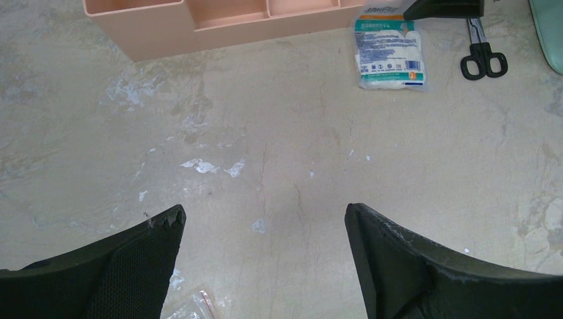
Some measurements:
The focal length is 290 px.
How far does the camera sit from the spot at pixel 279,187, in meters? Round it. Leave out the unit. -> 0.33
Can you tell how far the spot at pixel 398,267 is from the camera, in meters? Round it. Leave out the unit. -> 0.10
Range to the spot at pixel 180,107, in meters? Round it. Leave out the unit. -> 0.33
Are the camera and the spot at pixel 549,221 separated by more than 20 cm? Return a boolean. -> true
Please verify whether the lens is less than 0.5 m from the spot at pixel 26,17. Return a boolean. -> true
